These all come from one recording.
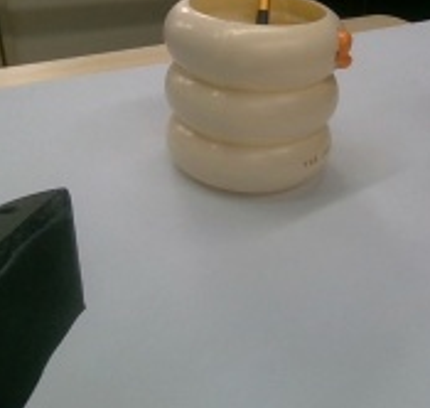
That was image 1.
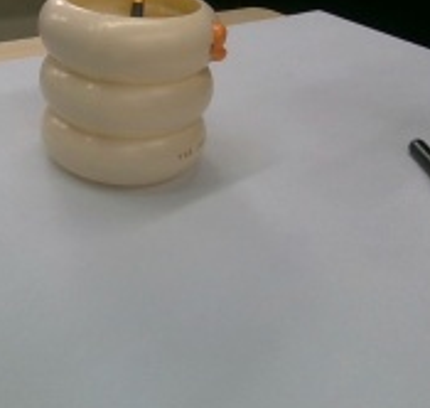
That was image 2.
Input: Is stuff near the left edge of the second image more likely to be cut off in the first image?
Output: no
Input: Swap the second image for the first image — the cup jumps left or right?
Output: right
